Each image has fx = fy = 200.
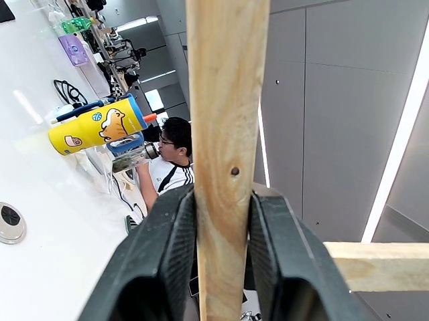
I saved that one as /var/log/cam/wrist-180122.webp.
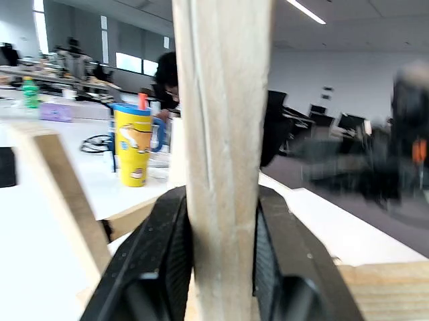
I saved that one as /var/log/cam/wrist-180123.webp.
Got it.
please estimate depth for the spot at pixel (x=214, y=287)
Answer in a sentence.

I'd say 76 millimetres.

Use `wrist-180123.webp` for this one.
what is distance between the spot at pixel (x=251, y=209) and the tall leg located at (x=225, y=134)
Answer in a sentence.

That's roughly 25 millimetres.

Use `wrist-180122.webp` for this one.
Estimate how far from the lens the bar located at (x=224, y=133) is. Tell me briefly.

About 68 millimetres from the camera.

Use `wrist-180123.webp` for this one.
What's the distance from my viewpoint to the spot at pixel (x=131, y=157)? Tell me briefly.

Maybe 527 millimetres.

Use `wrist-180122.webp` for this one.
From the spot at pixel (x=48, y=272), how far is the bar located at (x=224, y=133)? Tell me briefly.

Straight line: 371 millimetres.

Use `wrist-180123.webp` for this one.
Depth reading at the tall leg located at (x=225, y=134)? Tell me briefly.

Around 61 millimetres.

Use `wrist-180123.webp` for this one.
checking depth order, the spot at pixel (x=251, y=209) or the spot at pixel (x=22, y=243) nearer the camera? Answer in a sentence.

It looks like the spot at pixel (x=251, y=209) is nearer.

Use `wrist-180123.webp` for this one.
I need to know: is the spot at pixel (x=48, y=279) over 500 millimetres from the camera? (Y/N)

N

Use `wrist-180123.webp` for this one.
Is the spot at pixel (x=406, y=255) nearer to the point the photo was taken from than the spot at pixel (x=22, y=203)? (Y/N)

N

